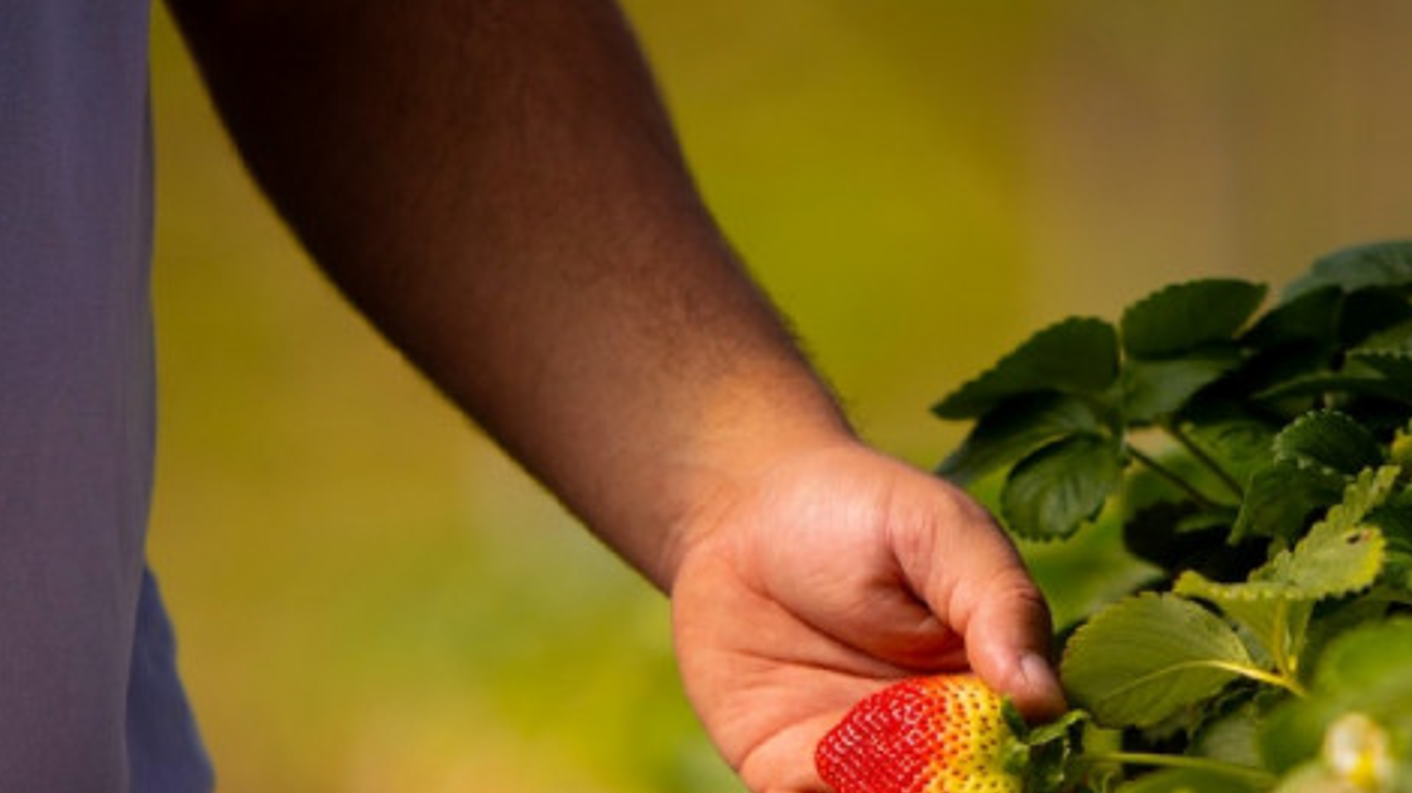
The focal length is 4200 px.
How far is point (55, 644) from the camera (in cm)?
116.5
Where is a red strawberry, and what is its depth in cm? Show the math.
Position in the image: (944, 764)
Edge pixels: (818, 743), (1055, 785)
Span in the image = sqrt((1055 - 818)^2 + (785 - 743)^2) = 241 px
Real span ≈ 6.0 cm
Depth = focal length * real span / span in the image = 4200 * 6.0 / 241 = 104.6 cm
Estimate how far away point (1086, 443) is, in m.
1.131
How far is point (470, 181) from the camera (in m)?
1.284
